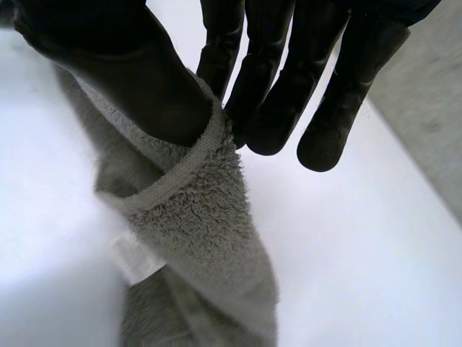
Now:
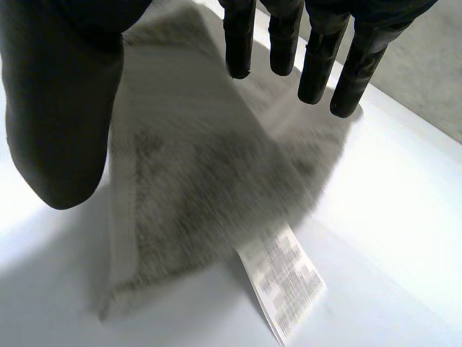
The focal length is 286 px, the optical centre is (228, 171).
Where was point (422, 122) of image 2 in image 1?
[456, 230]
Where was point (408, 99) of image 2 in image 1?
[454, 203]
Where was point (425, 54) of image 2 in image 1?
out of view
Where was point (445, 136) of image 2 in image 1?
out of view
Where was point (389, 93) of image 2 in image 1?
[437, 190]
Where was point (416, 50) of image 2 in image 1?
out of view
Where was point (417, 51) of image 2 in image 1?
out of view
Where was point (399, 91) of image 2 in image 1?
[447, 192]
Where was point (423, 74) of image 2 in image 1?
out of view
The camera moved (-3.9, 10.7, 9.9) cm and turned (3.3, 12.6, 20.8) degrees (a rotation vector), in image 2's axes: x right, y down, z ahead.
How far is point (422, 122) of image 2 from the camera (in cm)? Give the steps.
Match in image 1: (456, 230)
Lens distortion: small
Without the rotation = (456, 230) rotated by (-3.3, -12.6, -20.8) degrees = (377, 174)
Disparity in y = 174 - 122 = 52 px
Pixels from centre = 174 - 171 = 3 px
Depth = (focal length × move down - pixels from centre × move ahead) / disparity = (286 × 10.7 - 3 × 9.9) / 52 = (3060.2 - 29.7) / 52 = 3030.5 / 52 = 58.3 cm
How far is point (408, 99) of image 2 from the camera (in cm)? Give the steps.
Match in image 1: (454, 203)
Lens distortion: small
Without the rotation = (454, 203) rotated by (-3.3, -12.6, -20.8) degrees = (367, 153)
Disparity in y = 153 - 99 = 54 px
Pixels from centre = 153 - 171 = -18 px
Depth = (focal length × move down - pixels from centre × move ahead) / disparity = (286 × 10.7 - (-18) × 9.9) / 54 = (3060.2 - (-178.2)) / 54 = 3238.4 / 54 = 60.0 cm
